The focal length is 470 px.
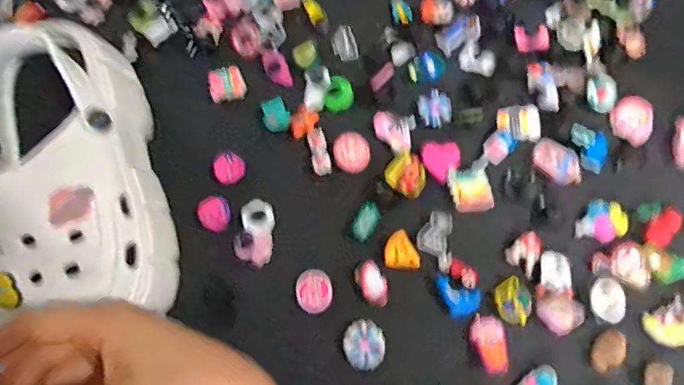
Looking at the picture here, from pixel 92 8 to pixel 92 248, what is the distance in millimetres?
244

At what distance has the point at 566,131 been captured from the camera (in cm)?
34.5

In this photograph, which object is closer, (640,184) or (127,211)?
(127,211)

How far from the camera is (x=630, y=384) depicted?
0.967ft

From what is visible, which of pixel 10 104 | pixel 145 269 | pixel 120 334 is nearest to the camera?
pixel 120 334

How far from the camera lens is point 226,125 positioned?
0.367m

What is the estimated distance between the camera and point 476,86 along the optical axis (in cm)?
36.5

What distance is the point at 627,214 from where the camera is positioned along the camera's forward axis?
1.059 ft

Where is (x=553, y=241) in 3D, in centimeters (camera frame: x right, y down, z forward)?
(14.7, 3.4, 32.5)

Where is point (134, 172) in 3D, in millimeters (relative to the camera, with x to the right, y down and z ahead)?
(-135, -13, 303)

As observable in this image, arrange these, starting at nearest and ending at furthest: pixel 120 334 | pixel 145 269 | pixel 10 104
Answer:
1. pixel 120 334
2. pixel 145 269
3. pixel 10 104

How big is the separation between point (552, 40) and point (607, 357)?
0.771ft

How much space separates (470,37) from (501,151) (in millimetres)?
99

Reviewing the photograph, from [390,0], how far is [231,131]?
173mm

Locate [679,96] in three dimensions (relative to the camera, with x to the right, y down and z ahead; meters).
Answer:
(0.251, -0.071, 0.347)

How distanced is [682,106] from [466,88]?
15.5cm

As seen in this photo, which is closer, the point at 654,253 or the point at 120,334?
the point at 120,334

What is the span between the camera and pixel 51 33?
31.5cm

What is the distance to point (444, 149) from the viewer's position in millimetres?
346

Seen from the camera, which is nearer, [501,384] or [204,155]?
[501,384]

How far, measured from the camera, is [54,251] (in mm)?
277

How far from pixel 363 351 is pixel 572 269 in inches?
5.93

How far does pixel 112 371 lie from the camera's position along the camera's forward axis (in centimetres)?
23.3
